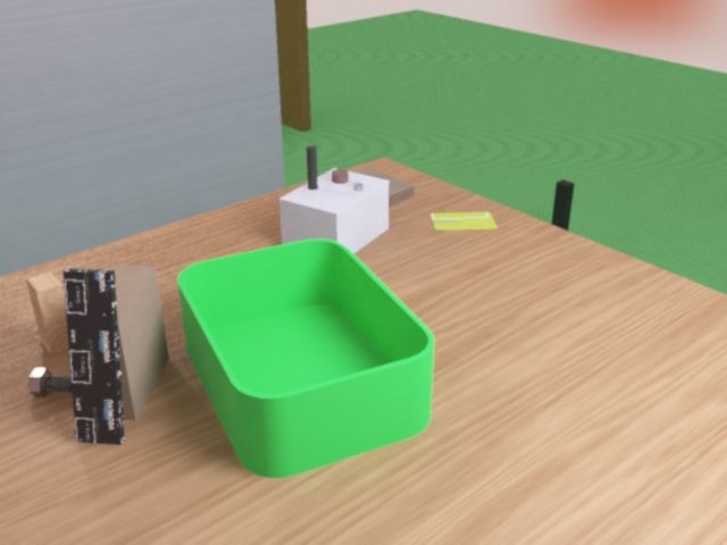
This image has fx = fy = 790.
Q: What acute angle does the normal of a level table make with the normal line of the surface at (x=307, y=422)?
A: 90°
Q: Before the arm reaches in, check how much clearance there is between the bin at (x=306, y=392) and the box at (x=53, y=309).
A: 0.120 m
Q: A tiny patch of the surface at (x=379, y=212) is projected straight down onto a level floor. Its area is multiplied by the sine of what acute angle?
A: 0°
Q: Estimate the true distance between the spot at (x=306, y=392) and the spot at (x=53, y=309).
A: 0.330 m
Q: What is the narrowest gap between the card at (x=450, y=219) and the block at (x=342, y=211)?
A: 0.065 m
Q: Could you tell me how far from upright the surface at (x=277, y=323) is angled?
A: 90°
